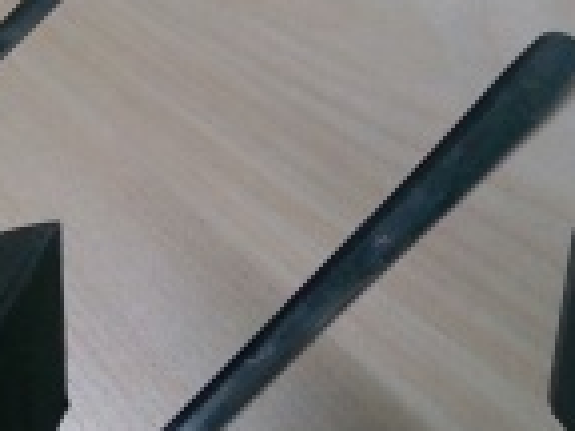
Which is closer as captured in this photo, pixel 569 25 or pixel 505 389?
pixel 505 389

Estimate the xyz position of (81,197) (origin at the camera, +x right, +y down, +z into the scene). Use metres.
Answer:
(-0.040, -0.003, 0.166)

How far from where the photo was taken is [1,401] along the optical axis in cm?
7.8

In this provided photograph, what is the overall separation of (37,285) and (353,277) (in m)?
0.066

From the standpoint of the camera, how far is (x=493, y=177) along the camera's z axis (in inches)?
5.72

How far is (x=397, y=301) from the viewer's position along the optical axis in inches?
5.57

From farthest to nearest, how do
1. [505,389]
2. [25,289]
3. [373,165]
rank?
[373,165], [505,389], [25,289]

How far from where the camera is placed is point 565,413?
3.89 inches

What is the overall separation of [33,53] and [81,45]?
0.46 inches

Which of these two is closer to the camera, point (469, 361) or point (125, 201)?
point (469, 361)

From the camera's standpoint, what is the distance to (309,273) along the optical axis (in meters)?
0.147

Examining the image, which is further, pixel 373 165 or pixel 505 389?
pixel 373 165

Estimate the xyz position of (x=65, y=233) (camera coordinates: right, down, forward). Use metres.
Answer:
(-0.042, 0.003, 0.163)

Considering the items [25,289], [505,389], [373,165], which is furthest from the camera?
[373,165]

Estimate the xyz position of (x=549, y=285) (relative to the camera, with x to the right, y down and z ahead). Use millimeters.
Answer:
(40, 11, 136)

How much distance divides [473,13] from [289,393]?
0.075 m

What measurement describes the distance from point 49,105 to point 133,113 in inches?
0.79

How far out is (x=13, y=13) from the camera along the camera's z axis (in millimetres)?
189

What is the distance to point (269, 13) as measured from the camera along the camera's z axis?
17.1 centimetres

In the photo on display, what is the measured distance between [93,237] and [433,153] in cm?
6.4

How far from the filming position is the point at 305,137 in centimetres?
15.8

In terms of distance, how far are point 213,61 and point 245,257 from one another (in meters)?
0.042

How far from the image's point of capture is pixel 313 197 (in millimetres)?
153
